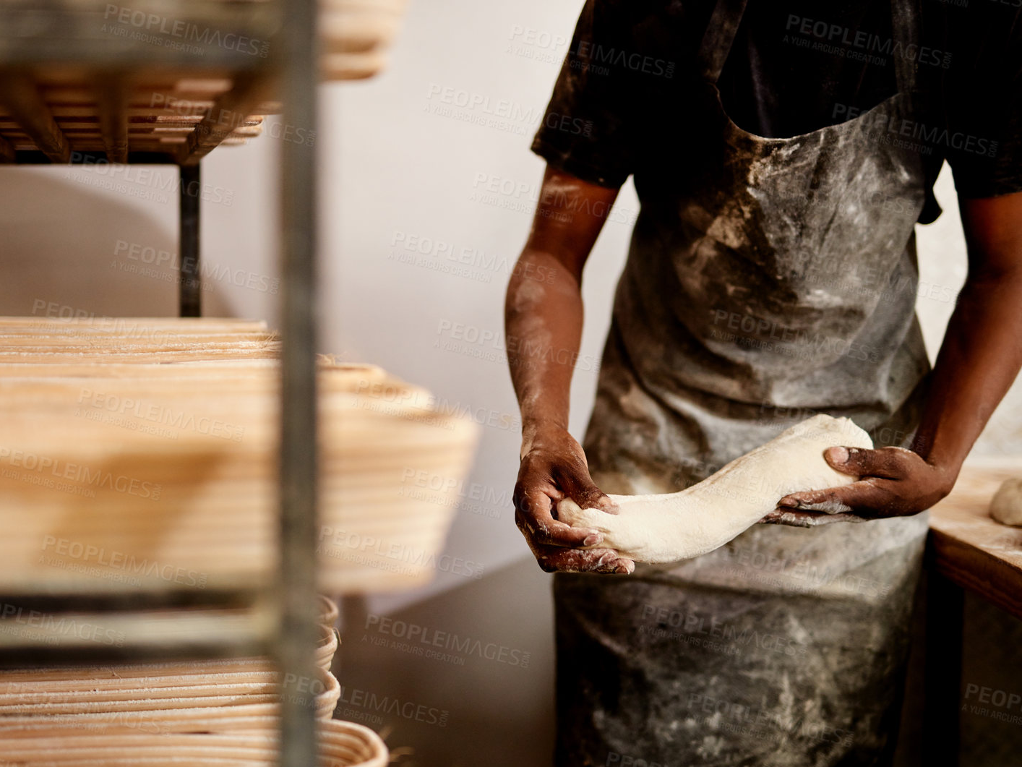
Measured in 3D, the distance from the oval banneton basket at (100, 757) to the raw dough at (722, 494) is 61 cm.
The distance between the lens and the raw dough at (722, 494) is 105 cm.
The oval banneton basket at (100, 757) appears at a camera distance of 73 cm.
